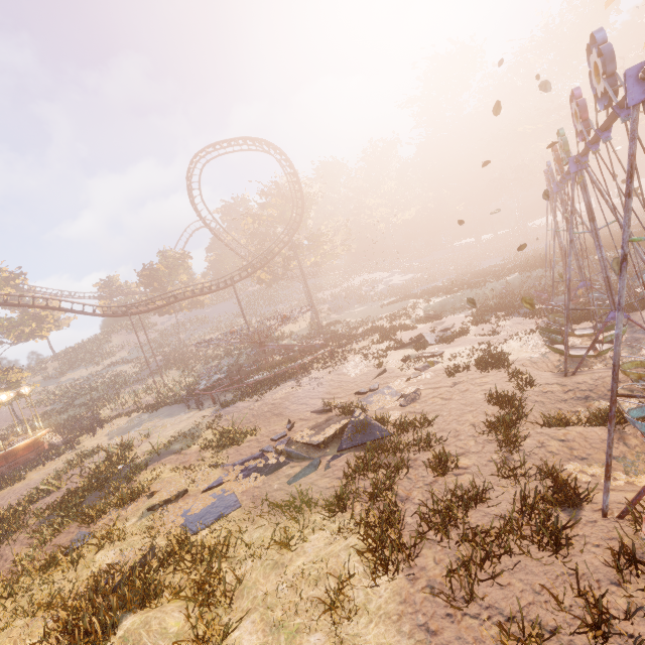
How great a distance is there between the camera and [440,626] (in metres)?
4.45

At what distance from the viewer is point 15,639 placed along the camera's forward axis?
5879mm

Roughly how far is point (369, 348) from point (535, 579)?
1695 centimetres

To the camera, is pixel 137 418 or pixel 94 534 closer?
pixel 94 534

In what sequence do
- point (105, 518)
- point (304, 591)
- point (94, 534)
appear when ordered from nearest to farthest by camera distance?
point (304, 591) → point (94, 534) → point (105, 518)

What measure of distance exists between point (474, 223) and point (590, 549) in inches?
3197

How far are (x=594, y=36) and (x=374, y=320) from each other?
90.0 feet

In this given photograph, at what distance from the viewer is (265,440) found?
12.9 meters

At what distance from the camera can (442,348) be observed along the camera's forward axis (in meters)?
17.5

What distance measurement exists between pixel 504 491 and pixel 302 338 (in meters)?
31.7

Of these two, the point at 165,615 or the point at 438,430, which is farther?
the point at 438,430

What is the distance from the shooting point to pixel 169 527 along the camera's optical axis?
8.98 meters

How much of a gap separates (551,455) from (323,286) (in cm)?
6706

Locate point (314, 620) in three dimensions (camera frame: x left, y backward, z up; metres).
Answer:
(0.12, -5.07, -4.68)

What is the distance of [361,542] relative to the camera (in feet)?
20.7

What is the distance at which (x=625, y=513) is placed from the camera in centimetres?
504

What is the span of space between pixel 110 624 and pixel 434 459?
7.20m

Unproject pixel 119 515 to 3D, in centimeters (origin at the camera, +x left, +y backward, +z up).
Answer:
(596, -946, -566)

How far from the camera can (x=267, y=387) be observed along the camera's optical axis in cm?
2050

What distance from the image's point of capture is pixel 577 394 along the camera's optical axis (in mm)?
9320

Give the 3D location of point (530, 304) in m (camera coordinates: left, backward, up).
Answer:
(-5.42, -8.41, 0.46)

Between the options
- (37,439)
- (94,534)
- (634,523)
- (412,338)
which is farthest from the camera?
(37,439)

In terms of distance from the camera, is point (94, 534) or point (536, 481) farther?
point (94, 534)
